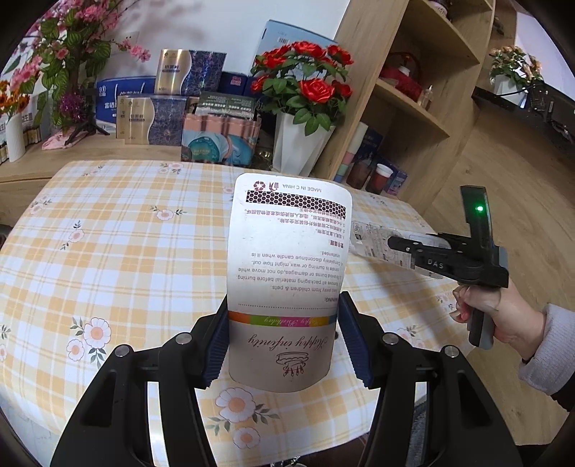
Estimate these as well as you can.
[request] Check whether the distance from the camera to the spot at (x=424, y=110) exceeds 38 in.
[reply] No
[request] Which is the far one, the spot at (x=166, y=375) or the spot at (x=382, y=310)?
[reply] The spot at (x=382, y=310)
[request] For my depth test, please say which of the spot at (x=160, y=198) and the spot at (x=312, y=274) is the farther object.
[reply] The spot at (x=160, y=198)
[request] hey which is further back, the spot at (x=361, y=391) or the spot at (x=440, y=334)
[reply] The spot at (x=440, y=334)
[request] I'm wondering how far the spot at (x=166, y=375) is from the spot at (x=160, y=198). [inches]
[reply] 15.2 in
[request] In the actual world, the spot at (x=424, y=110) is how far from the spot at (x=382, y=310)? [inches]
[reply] 24.7 in
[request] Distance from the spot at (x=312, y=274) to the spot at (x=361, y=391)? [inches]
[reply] 8.6 in
